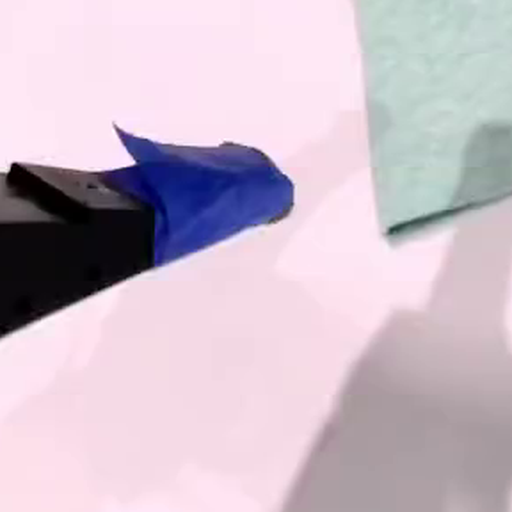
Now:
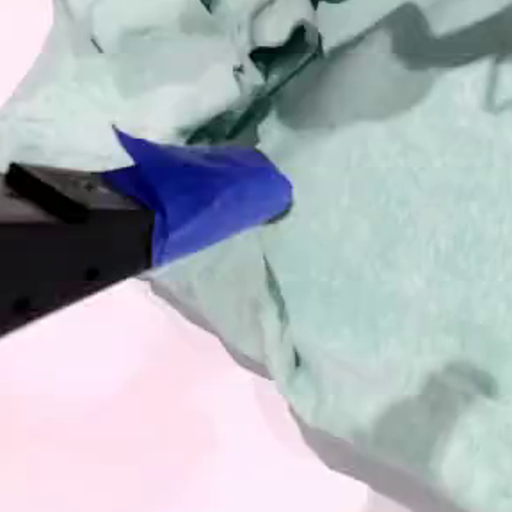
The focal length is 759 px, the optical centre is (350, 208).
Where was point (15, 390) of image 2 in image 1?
[388, 367]
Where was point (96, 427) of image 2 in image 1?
out of view
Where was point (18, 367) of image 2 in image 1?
[385, 331]
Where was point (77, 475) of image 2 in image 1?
out of view
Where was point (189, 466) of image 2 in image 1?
out of view
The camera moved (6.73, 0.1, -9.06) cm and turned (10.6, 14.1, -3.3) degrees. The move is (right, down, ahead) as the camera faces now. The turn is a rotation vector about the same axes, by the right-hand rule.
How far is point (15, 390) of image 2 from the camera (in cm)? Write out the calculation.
In image 1: (388, 367)
Lens distortion: too large to triangulate
Estimated depth: about 22.5 cm
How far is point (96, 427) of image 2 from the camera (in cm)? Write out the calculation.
In image 1: out of view, so can't triangulate
Estimated depth: about 20.6 cm
